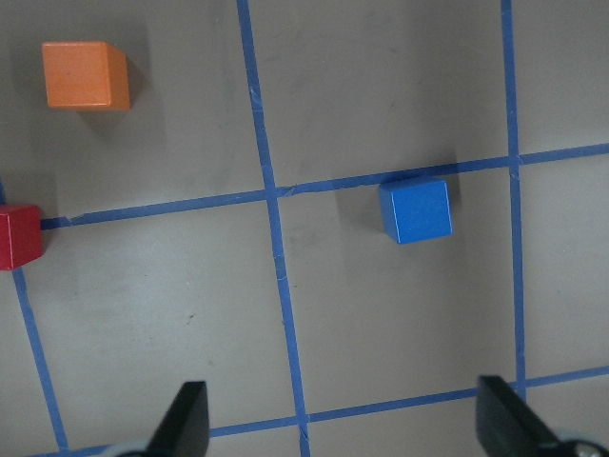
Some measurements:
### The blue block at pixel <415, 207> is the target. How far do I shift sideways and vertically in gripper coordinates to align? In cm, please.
8.0 to the right and 5.6 up

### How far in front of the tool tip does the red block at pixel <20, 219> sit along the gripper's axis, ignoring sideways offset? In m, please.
0.220

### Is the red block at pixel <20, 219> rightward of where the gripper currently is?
No

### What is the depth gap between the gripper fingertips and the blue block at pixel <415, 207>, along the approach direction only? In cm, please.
22.2

